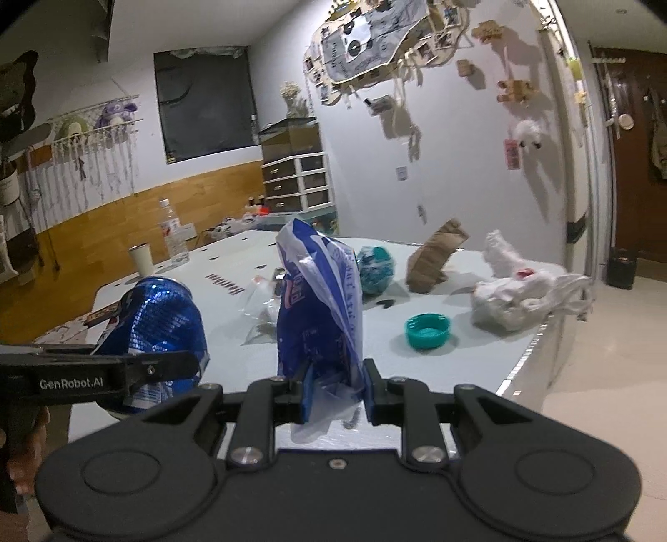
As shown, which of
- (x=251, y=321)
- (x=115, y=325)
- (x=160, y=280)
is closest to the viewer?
(x=115, y=325)

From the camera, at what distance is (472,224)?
1077 millimetres

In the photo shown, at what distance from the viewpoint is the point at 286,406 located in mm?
93

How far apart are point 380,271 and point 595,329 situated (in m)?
1.650

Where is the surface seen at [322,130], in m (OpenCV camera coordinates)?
(-0.094, -0.837, 1.483)

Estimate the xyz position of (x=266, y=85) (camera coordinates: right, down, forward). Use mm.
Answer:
(-486, -1336, 1668)

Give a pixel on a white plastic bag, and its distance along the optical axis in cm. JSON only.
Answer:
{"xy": [525, 292], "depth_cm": 31.4}

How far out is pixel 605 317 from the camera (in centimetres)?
137.0

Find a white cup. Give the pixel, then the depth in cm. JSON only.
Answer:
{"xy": [141, 259], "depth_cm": 89.2}

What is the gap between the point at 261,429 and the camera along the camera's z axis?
0.220 feet

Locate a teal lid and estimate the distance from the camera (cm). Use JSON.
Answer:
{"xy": [428, 331], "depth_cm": 33.4}

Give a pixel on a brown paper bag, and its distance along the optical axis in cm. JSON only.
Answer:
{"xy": [433, 259], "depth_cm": 43.3}

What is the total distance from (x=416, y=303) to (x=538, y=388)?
212 mm

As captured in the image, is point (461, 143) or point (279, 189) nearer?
point (461, 143)

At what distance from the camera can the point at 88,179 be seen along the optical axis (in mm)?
1199

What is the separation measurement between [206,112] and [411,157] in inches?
54.02

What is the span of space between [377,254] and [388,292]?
0.062 metres

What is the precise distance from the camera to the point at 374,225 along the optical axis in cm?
148.5

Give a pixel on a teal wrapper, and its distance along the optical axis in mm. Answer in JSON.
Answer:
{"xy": [375, 271], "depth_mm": 439}

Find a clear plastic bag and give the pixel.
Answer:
[259,300]

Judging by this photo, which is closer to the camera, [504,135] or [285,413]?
[285,413]

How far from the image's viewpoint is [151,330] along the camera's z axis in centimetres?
17.9

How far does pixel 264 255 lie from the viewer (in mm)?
832
